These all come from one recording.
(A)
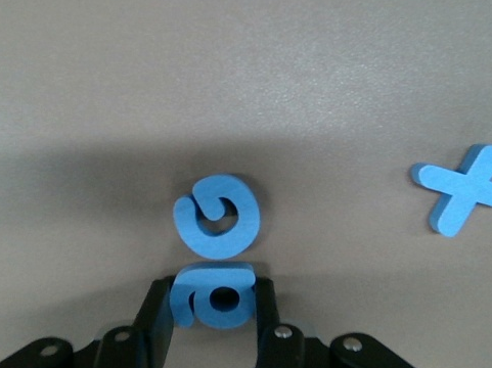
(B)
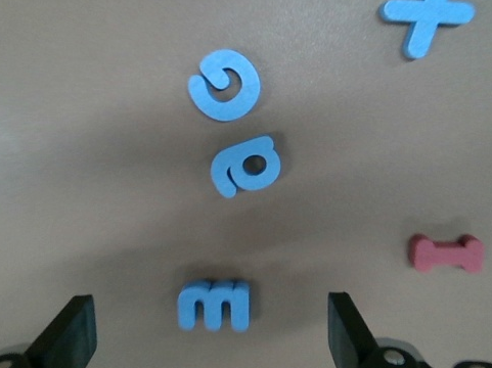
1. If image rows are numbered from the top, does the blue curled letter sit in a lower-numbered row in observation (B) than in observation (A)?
yes
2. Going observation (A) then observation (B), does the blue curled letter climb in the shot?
yes
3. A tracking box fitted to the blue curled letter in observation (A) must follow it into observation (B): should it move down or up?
up
